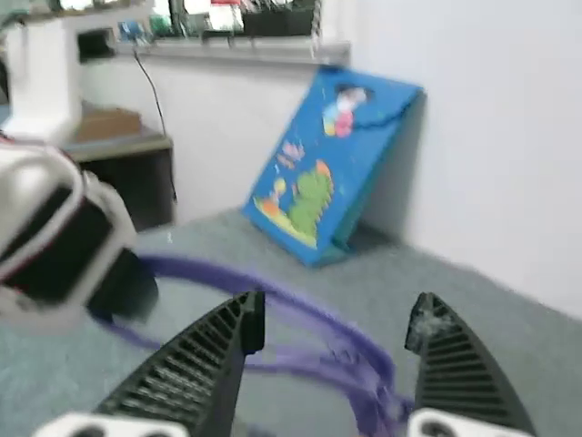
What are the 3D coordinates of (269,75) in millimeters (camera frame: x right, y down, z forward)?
(-54, -252, 719)

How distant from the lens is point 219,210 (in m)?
1.017

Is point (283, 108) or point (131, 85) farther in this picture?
point (131, 85)

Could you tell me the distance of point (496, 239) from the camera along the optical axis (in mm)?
478

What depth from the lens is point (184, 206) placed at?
119.5cm

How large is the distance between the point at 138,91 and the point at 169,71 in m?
0.287

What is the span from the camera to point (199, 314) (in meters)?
0.443

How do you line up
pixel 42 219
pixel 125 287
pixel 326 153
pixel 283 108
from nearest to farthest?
pixel 42 219 → pixel 125 287 → pixel 326 153 → pixel 283 108

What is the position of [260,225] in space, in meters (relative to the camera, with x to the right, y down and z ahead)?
(-0.058, 0.009, 0.599)

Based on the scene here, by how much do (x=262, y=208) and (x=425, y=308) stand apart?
50.7 centimetres

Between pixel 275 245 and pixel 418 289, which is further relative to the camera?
pixel 275 245

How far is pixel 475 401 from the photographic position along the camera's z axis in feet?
0.264

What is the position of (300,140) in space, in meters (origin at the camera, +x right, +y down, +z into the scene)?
(0.000, -0.114, 0.595)

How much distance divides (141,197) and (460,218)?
1.124 meters

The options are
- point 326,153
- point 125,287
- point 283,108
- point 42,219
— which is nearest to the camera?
point 42,219

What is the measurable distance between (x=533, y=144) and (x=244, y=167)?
0.575 metres

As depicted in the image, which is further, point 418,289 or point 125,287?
point 418,289

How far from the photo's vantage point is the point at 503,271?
18.96 inches

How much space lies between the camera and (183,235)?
1.989 feet

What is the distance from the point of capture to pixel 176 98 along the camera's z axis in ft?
3.411

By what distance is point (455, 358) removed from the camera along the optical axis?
0.302 feet

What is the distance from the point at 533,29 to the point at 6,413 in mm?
577
